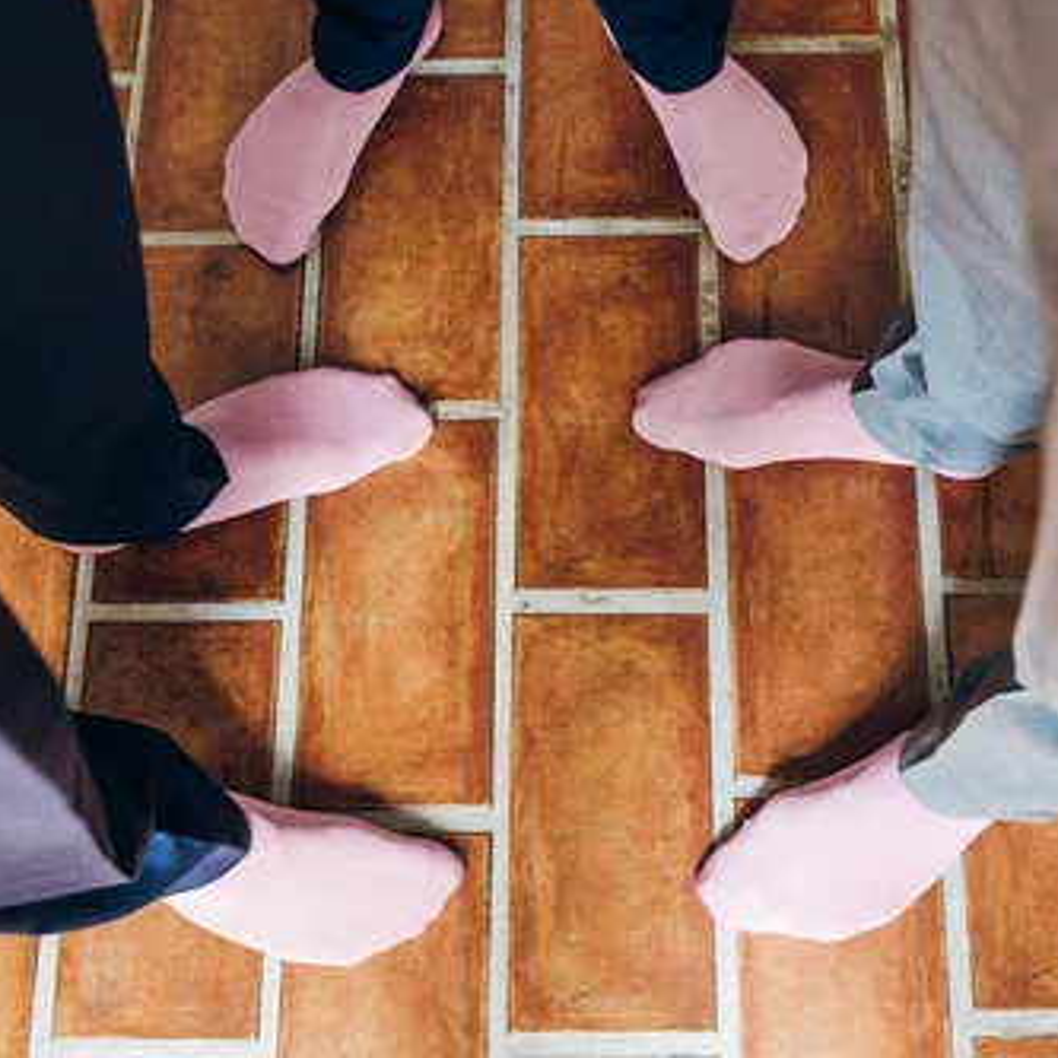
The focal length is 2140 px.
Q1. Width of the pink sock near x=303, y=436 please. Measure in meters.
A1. 0.08

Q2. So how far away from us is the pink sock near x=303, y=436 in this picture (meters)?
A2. 1.42

